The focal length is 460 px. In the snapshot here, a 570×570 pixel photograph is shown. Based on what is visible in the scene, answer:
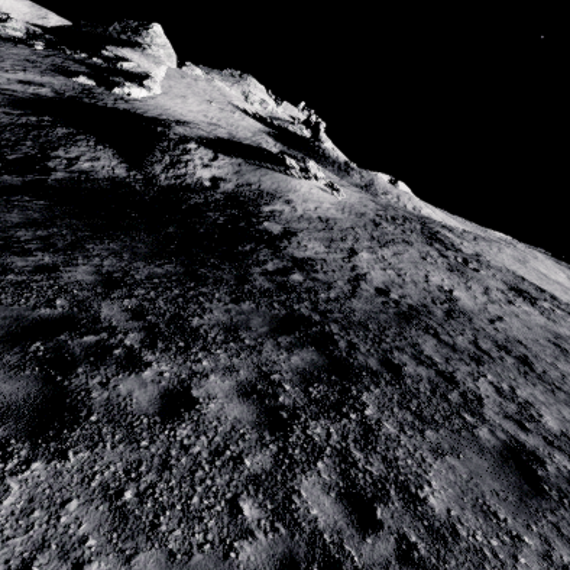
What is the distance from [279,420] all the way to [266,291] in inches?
207

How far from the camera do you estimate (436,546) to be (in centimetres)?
404

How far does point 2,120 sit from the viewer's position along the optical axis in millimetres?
23474

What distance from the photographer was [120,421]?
4.40 metres

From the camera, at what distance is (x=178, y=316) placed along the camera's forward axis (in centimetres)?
738

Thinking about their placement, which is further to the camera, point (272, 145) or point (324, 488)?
point (272, 145)

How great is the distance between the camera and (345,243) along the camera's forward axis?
20.3 m

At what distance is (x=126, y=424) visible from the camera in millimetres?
4386

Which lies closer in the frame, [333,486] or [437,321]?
[333,486]

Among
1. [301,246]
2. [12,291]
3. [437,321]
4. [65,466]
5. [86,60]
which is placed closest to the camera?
[65,466]

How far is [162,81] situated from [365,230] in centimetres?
4580

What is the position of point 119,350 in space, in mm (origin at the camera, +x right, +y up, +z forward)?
(-1906, -713, 5691)

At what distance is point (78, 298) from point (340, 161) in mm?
59338

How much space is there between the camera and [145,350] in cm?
589

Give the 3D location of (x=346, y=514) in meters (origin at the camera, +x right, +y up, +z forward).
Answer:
(0.52, -1.83, 4.09)

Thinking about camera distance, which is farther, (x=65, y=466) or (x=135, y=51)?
(x=135, y=51)

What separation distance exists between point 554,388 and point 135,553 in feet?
30.5

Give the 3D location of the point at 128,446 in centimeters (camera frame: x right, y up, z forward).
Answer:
(-126, -127, 411)

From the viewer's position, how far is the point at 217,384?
561cm

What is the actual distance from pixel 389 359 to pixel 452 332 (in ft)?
14.1

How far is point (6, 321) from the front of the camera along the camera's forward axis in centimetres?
556

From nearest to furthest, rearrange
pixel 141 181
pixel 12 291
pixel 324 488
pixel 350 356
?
pixel 324 488
pixel 12 291
pixel 350 356
pixel 141 181

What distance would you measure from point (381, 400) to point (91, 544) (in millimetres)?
4191
